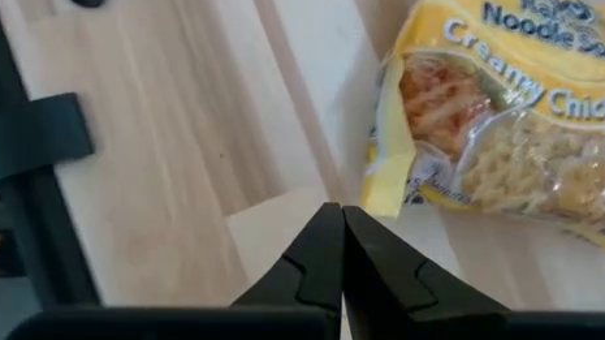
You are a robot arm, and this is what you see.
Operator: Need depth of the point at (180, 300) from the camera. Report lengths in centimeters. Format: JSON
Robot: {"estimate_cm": 16.7}
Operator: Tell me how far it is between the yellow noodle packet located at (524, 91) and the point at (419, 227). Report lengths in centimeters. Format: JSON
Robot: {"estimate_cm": 7.0}
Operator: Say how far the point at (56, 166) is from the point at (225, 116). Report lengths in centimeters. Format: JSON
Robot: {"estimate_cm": 6.8}
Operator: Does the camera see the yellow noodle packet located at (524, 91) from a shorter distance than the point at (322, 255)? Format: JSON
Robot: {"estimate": false}
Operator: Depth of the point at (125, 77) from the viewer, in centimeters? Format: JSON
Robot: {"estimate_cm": 16.8}
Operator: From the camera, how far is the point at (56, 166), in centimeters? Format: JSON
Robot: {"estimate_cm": 16.3}
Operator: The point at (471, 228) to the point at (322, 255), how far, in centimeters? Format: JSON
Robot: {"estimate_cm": 13.5}
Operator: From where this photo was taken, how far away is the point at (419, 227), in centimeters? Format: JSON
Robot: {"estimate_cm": 18.5}
